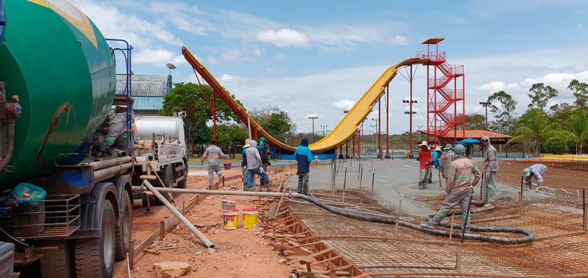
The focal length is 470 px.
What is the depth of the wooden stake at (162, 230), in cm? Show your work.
Edges: (162, 220), (161, 240)
Actual size ≈ 31.0 cm
Apparent size = sqrt((162 - 161)^2 + (240 - 220)^2) = 20 px
Distance from the camera = focal length * actual size / apparent size = 470 * 31.0 / 20 = 728.5 cm
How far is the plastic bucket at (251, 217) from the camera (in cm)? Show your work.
Edges: (250, 208), (250, 228)
Actual size ≈ 37.2 cm
Apparent size = 228 - 208 = 20 px
Distance from the camera = focal length * actual size / apparent size = 470 * 37.2 / 20 = 874.2 cm
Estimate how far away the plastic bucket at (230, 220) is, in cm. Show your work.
Edges: (230, 209), (230, 229)
Actual size ≈ 36.9 cm
Apparent size = 229 - 209 = 20 px
Distance from the camera = focal length * actual size / apparent size = 470 * 36.9 / 20 = 867.1 cm
